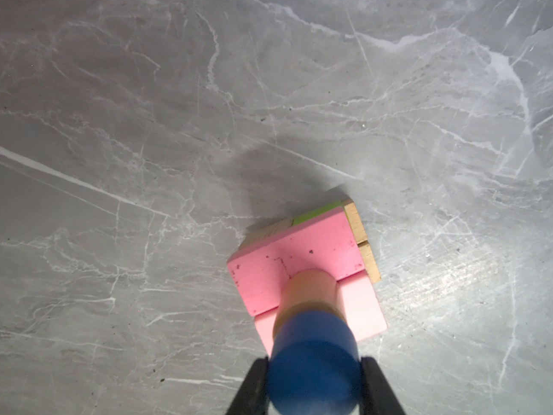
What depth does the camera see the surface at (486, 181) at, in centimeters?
17.1 cm
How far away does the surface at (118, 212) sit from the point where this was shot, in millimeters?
206 mm
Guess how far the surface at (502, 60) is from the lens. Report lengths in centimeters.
15.9 cm
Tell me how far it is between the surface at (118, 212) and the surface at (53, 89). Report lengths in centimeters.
7.9 cm
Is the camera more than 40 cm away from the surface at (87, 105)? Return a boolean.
false
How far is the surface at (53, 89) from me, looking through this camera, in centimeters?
19.9 cm
